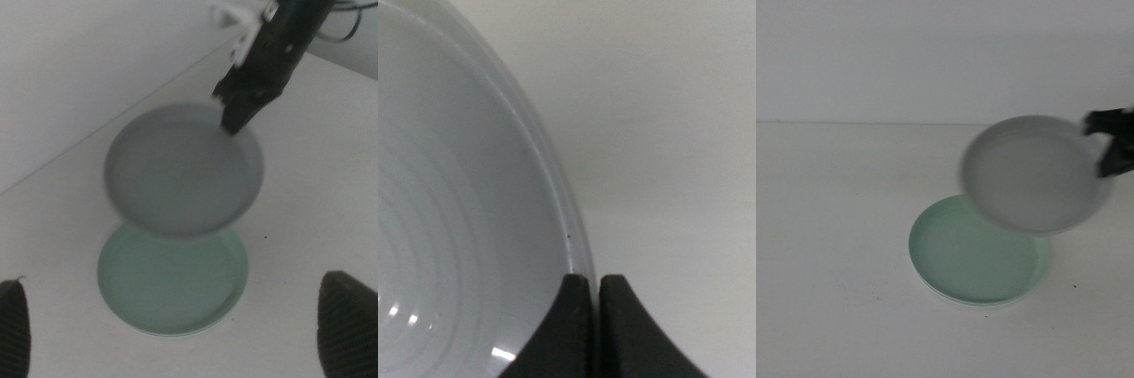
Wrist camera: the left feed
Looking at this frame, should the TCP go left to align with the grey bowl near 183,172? No
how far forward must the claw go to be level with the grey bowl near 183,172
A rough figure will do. Around 0.42 m
